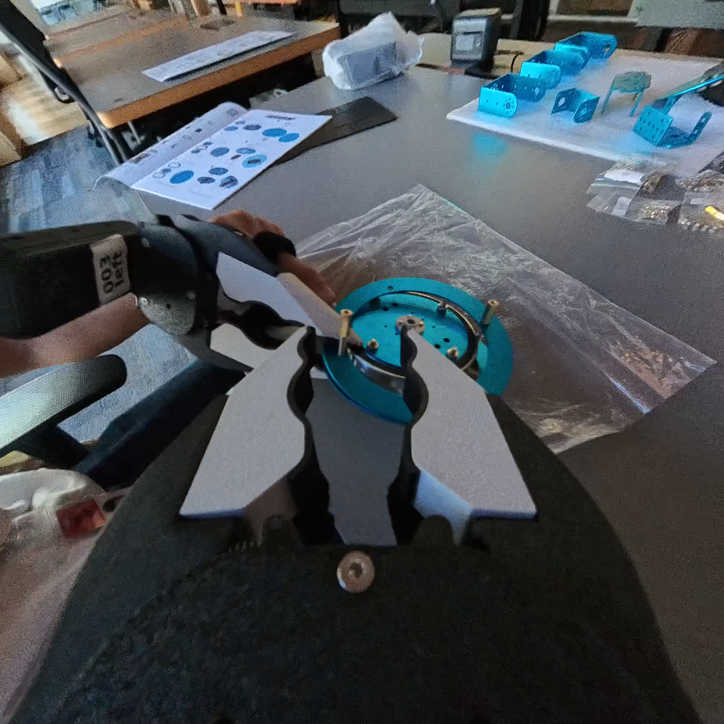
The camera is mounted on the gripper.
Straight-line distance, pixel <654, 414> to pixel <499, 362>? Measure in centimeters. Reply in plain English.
That's roughly 9.8 cm.
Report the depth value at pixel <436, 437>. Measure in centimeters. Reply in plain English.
The camera is 7.9 cm from pixel <436, 437>.
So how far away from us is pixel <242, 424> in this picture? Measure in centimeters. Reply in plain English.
Maybe 8.3 cm.
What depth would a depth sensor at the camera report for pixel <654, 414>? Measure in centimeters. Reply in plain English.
Approximately 18.3 cm.
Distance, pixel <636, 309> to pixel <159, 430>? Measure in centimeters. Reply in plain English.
My estimate is 54.2 cm.
